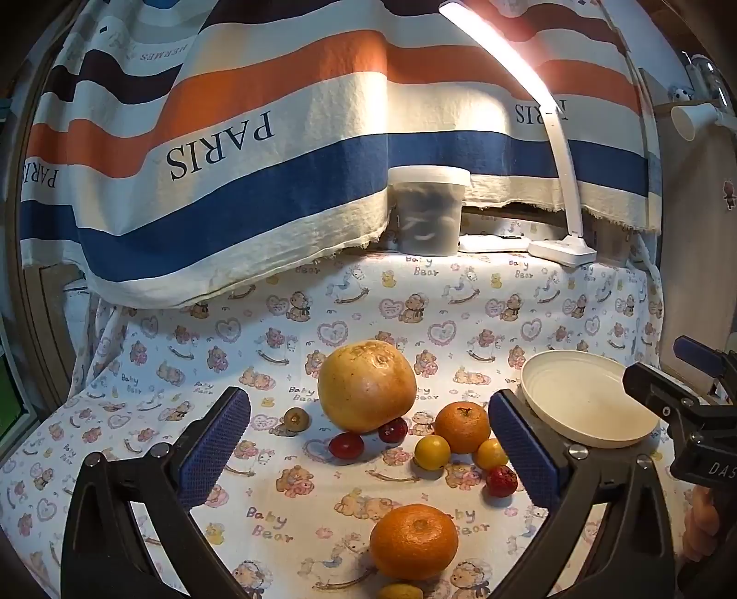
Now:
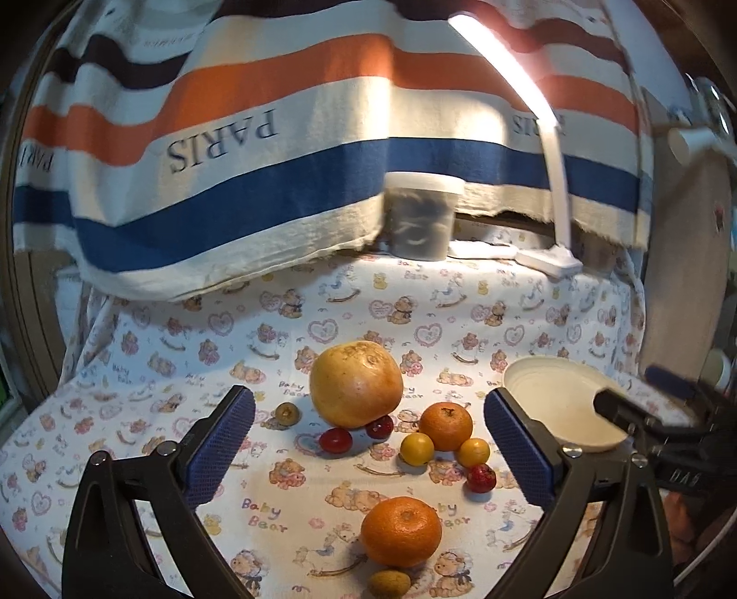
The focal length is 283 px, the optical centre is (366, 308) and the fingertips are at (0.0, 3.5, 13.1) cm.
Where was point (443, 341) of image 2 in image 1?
[458, 339]
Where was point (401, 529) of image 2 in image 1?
[412, 540]
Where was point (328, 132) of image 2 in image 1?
[326, 129]
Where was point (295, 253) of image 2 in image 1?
[299, 253]
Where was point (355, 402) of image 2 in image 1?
[365, 404]
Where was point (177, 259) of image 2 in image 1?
[181, 266]
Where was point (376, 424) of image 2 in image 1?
[388, 427]
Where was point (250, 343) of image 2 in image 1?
[258, 348]
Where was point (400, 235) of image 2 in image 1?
[407, 231]
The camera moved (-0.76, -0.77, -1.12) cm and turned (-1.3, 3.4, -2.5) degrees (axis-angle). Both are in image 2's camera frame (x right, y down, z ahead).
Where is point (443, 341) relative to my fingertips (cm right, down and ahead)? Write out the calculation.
Match in image 1: (458, 339)
Lens distortion: small
With the camera's turn undone = (458, 339) rotated by (1.3, -3.4, 2.5) degrees = (438, 336)
Parallax in x = 438 - 443 = -5 px, too small to triangulate
Depth by eye: about 35.5 cm
Right of the camera: about 9.9 cm
Down from the camera: about 4.3 cm
From the fingertips = (right, down, depth) - fingertips = (9.9, 4.3, 35.5) - (0.0, 3.5, 13.1) = (9.9, 0.8, 22.4) cm
If I closed now, would that point be between the fingertips? no
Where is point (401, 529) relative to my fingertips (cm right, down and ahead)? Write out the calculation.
Match in image 1: (412, 540)
Lens distortion: noticeable, but triangulation still works here
With the camera's turn undone = (412, 540) rotated by (1.3, -3.4, 2.5) degrees = (385, 529)
Parallax in x = 385 - 401 = -16 px
Pixels from centre = 385 - 366 = 19 px
Depth = (focal length * move right - pixels from centre * move ahead) / parallax = (283 * (-0.76) - 19 * (-1.12)) / (-16) = (-215.08 - (-21.28)) / (-16) = -193.8 / (-16) = 12.1 cm
Right of the camera: about 1.9 cm
Down from the camera: about 12.3 cm
From the fingertips = (right, down, depth) - fingertips = (1.9, 12.3, 12.1) - (0.0, 3.5, 13.1) = (1.9, 8.8, -1.0) cm
If I closed now, would that point be between the fingertips? no
